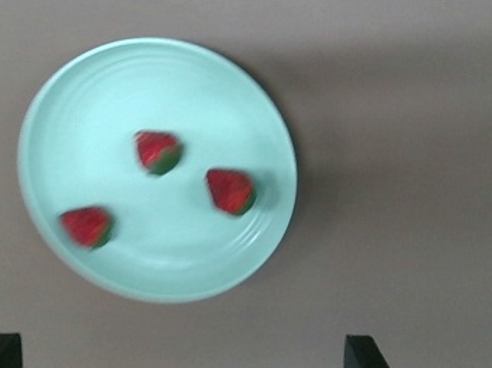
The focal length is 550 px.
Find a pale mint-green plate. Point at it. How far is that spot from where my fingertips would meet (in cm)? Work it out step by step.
Where the fingertips would meet: pixel (185, 346), depth ≈ 16.4 cm
Pale mint-green plate: pixel (176, 250), depth ≈ 41.9 cm
Forward = object depth - fingertip depth = 41.9 - 16.4 = 25.5 cm
Right of the fingertips ≈ -2.3 cm
Down from the fingertips ≈ 2.2 cm
Distance = √(forward² + right² + down²) = √(25.5² + (-2.3)² + 2.2²) = 25.7 cm
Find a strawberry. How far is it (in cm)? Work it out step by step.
Position in the image: (232, 190)
Opposite edges: (210, 192), (255, 192)
Size in the image = 255 - 210 = 45 px
Real size ≈ 3.1 cm
Depth = focal length × real size / size in the image = 550 × 3.1 / 45 = 37.9 cm
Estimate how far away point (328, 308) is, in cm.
42.4
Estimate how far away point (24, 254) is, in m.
0.45
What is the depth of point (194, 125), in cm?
38.9
